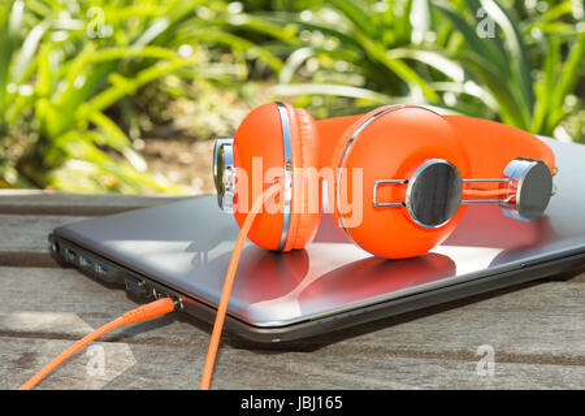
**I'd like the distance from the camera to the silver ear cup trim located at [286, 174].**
0.521 m

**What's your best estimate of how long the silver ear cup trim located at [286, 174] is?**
0.070 m

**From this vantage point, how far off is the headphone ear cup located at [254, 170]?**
0.533 m

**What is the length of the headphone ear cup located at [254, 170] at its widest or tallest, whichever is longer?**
0.069 m

